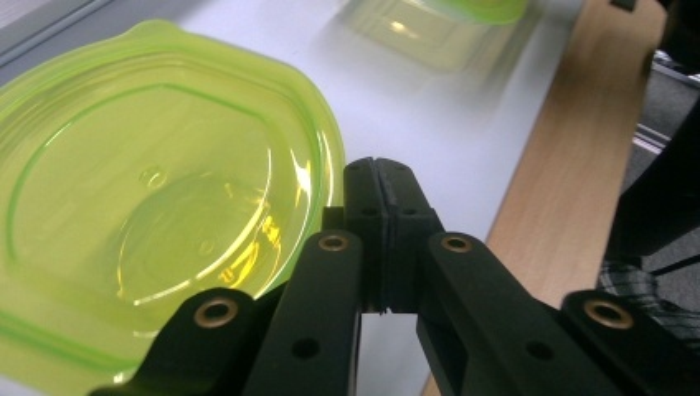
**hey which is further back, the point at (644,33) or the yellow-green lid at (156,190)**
point at (644,33)

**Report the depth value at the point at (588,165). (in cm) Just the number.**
20.1

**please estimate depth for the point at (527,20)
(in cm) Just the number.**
25.3

